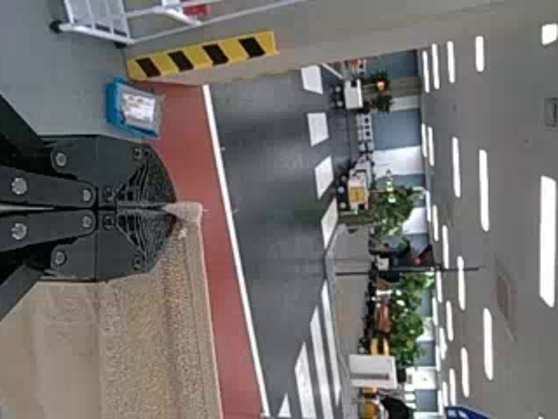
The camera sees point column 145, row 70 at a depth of 1.97 m.
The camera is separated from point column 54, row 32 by 1.58 m.
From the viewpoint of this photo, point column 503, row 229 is 4.91 m away.
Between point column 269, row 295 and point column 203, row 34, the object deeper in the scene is point column 269, row 295.
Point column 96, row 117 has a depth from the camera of 1.76 m.
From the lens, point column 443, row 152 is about 8.73 m away.
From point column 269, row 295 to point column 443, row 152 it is 6.75 m.
